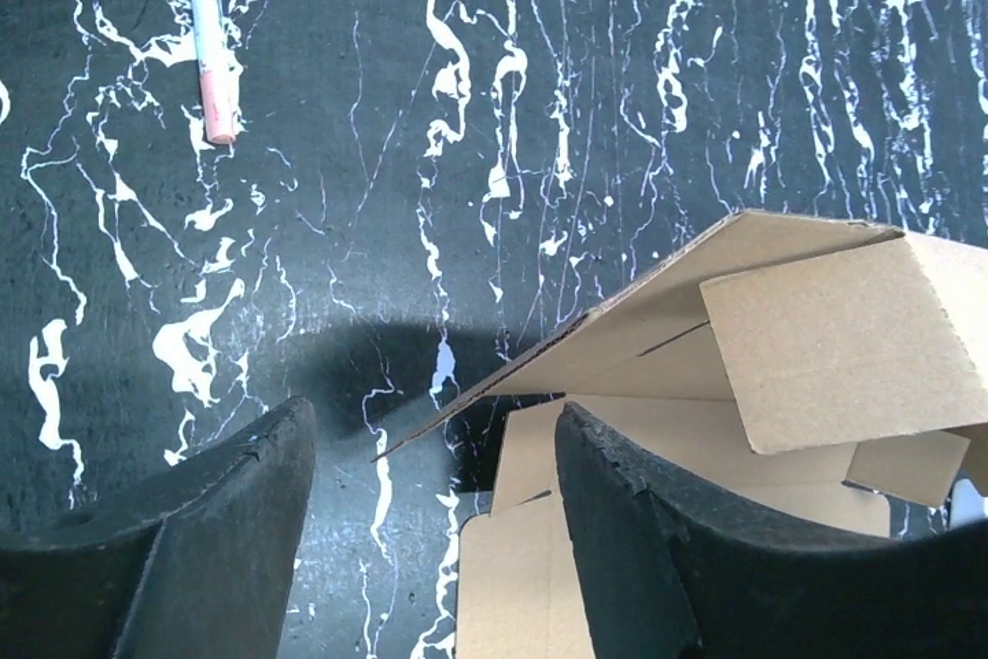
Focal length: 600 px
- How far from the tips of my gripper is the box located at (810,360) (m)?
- 0.107 m.
